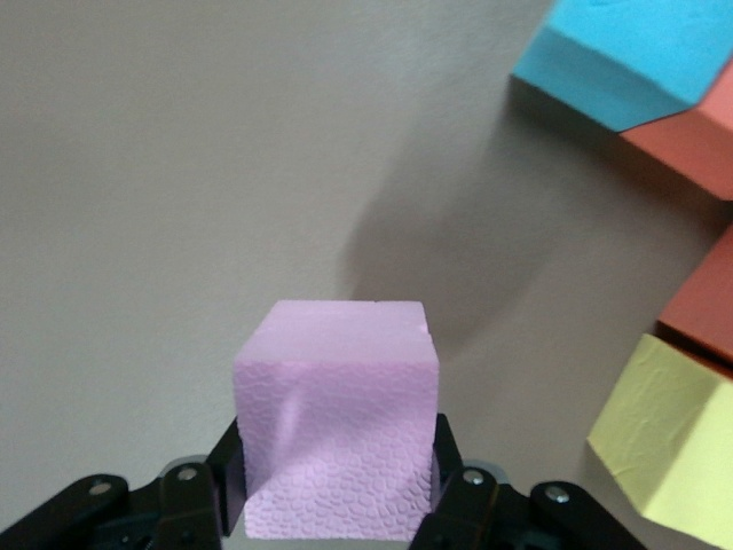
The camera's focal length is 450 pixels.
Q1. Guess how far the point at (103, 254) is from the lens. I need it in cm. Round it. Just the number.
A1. 24

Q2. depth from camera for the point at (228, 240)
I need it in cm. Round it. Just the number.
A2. 24

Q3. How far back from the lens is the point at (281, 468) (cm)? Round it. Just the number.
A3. 13

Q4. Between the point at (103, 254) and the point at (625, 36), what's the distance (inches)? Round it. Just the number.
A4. 10

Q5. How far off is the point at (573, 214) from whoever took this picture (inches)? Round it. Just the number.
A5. 9

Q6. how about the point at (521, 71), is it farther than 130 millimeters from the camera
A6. yep

